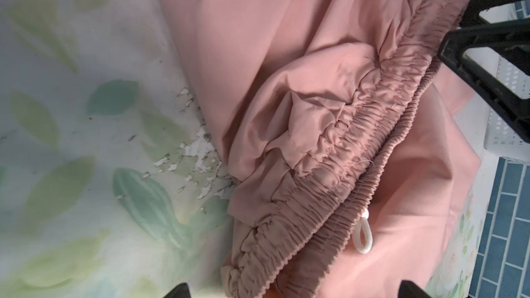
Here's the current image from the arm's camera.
<question>Gripper needs to go left or right to reach the gathered waistband at pixel (x=375, y=145)?</question>
<answer>right</answer>
<question>Check the wrist cam and decide if the hand goes up or down to aim at the gathered waistband at pixel (x=375, y=145).</question>
<answer>up</answer>
<question>How far forward along the approach axis does the gathered waistband at pixel (x=375, y=145) sit relative to the gripper's fingertips in inches?</question>
<answer>around 2.8 inches</answer>
